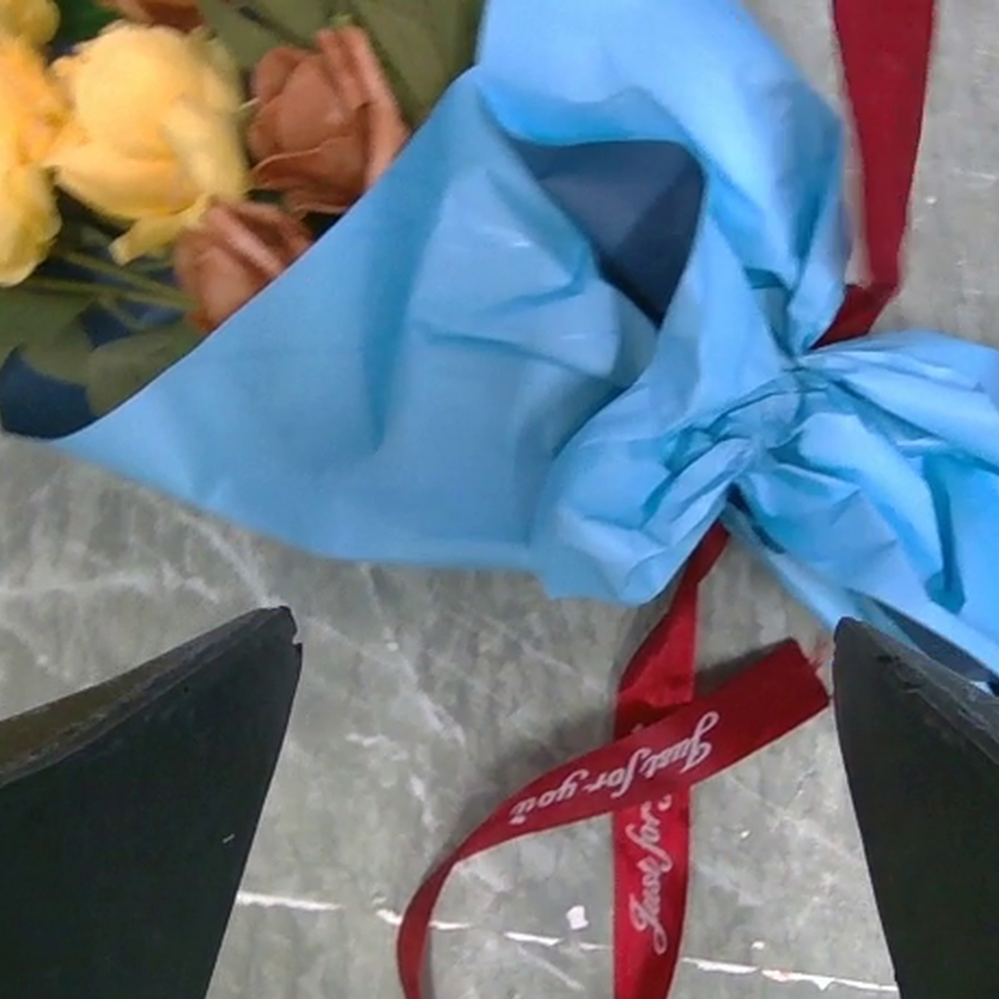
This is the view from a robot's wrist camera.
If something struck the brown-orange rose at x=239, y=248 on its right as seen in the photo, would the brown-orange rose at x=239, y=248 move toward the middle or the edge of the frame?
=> the edge
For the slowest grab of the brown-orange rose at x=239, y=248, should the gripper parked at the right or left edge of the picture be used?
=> right
